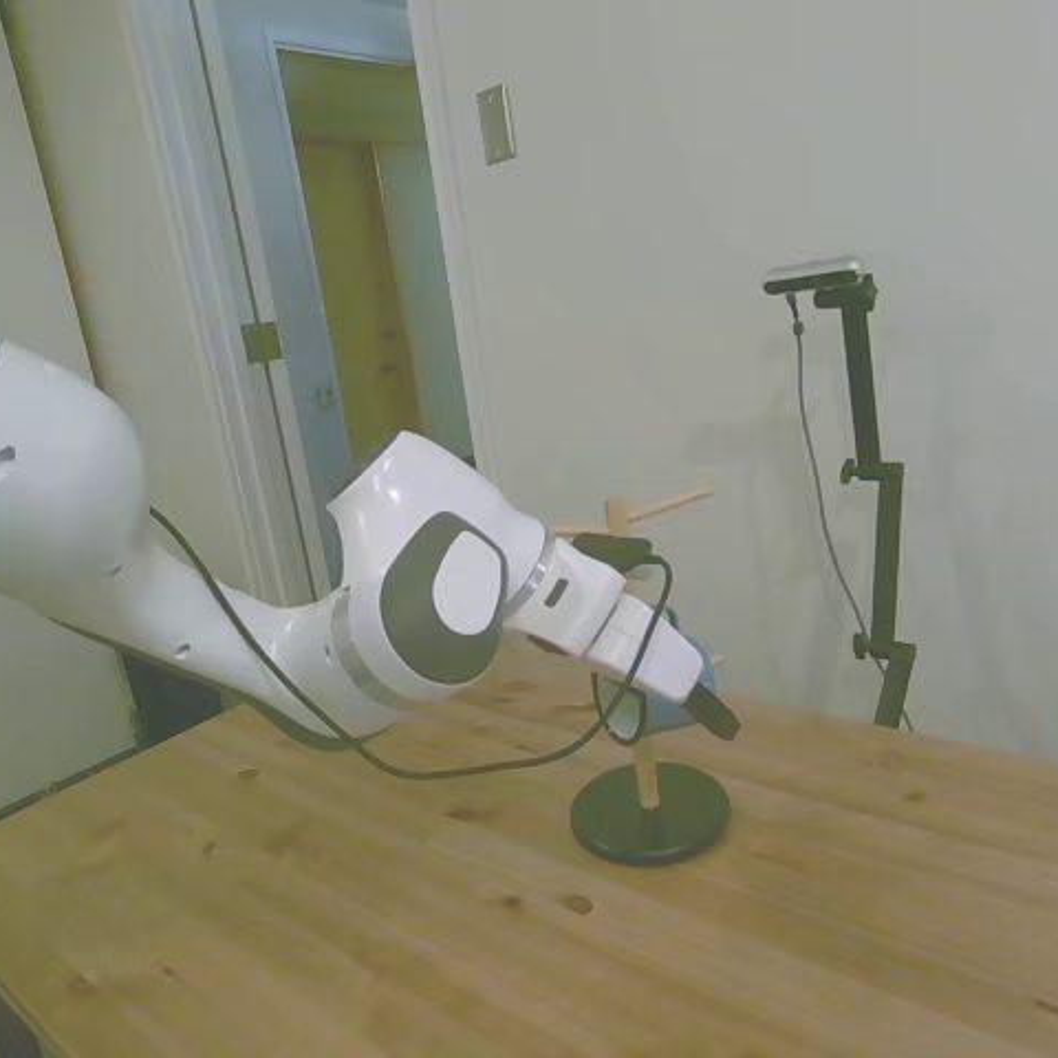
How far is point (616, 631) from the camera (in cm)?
56.6
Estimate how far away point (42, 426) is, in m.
0.38
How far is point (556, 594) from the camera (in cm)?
58.0
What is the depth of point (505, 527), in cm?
58.3
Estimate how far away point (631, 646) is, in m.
0.56
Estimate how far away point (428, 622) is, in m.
0.49
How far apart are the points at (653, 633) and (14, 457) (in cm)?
37.2
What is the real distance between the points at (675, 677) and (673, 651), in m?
0.02
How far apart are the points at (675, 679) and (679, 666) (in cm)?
0.9
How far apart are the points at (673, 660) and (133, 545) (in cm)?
33.2
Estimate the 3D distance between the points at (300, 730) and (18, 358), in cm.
28.4
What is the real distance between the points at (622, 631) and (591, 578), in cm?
4.0
